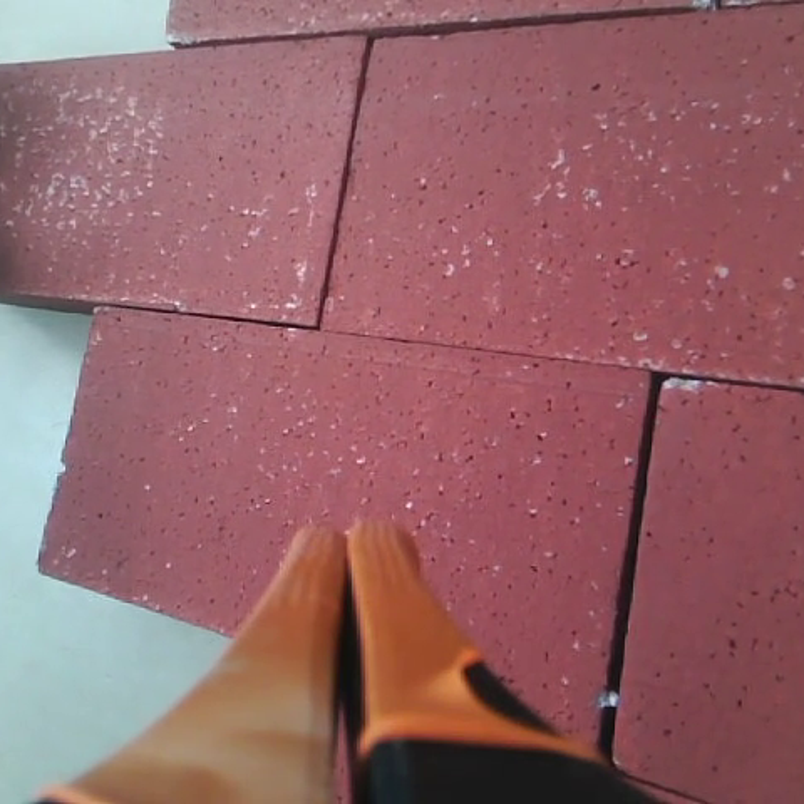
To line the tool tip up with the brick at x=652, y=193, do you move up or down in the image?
Up.
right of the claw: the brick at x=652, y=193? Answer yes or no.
Yes.
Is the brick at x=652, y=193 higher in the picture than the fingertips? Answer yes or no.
Yes.
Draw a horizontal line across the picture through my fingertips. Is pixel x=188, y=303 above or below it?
Above.
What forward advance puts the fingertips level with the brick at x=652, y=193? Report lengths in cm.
Approximately 17.1 cm.
